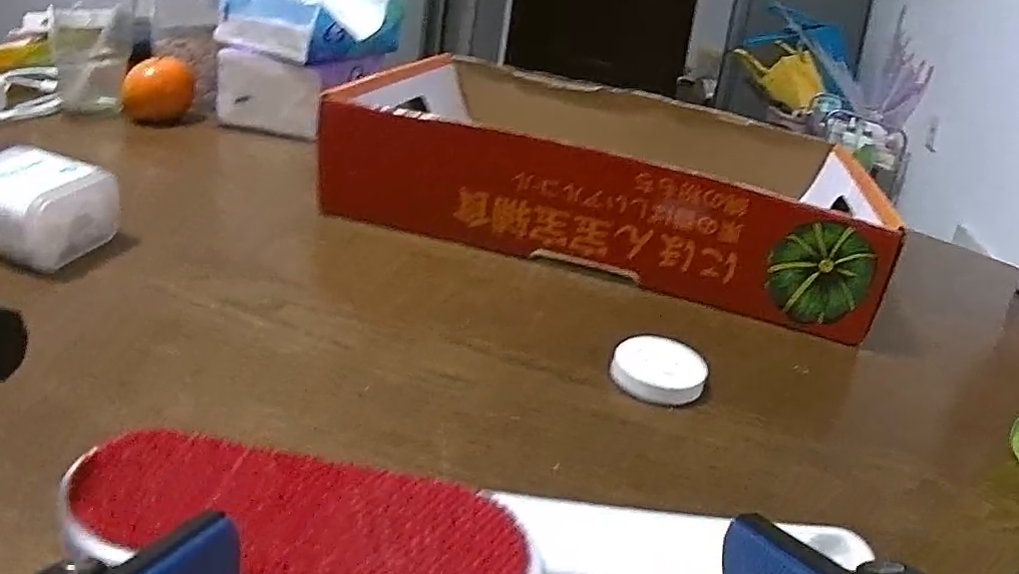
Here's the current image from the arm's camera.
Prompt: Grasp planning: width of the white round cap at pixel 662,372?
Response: 0.04 meters.

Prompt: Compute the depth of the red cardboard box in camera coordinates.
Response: 0.36 meters.

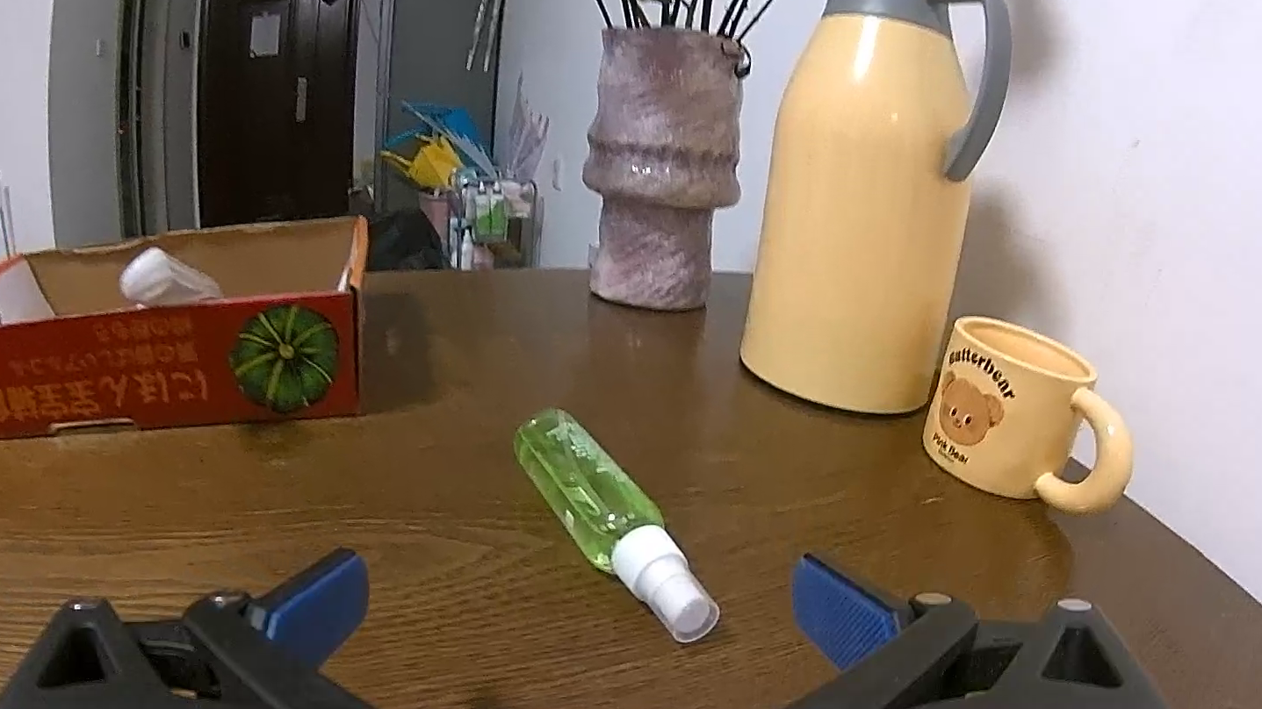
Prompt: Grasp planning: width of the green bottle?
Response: 0.03 meters.

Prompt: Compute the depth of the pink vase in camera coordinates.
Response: 0.48 meters.

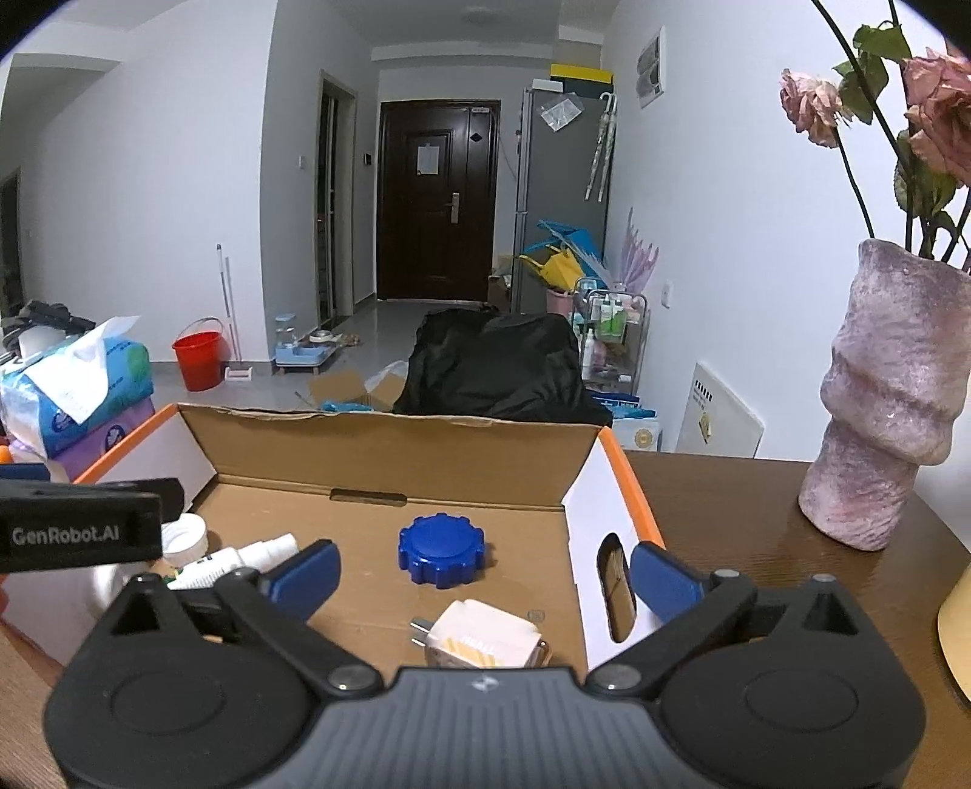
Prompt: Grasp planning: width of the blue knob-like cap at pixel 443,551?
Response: 0.05 meters.

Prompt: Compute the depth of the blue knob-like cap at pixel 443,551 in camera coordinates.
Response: 0.25 meters.

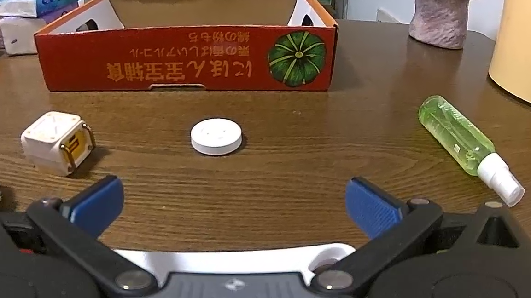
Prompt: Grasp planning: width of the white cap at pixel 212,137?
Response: 0.04 meters.

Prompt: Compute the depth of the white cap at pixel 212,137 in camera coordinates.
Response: 0.27 meters.

